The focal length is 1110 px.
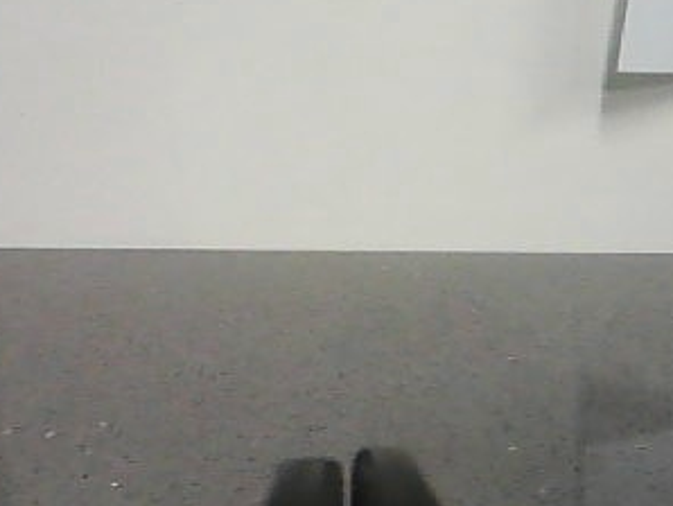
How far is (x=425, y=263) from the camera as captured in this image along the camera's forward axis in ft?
2.245

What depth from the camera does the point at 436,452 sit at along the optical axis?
0.441 meters

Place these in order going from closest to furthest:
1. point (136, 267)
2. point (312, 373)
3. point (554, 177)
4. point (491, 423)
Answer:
point (491, 423) → point (312, 373) → point (136, 267) → point (554, 177)

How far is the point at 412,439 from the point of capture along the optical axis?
0.452 m

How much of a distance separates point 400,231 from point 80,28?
0.765 ft

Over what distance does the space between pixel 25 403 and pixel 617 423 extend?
25.0 centimetres

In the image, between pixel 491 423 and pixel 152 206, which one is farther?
pixel 152 206

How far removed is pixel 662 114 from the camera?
2.283ft

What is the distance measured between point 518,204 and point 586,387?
0.734 feet

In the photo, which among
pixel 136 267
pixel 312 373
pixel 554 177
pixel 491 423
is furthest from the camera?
pixel 554 177

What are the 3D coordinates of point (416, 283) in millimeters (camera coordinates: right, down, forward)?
(47, 18, 648)

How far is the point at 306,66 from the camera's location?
680mm

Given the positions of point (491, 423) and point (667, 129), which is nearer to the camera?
point (491, 423)

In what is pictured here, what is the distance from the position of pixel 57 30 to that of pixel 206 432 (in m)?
0.320

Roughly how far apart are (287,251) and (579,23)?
22.8cm

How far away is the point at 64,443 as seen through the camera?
0.440m

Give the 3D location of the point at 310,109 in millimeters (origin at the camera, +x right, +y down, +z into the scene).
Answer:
(-15, -89, 688)

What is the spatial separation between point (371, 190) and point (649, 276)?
17.7 centimetres

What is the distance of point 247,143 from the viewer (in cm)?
69.2

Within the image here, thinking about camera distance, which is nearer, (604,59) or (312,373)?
(312,373)

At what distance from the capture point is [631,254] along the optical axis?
2.361 ft

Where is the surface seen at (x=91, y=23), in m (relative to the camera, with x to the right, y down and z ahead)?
(-0.146, -0.137, 0.667)

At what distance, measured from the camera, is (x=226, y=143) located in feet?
2.269
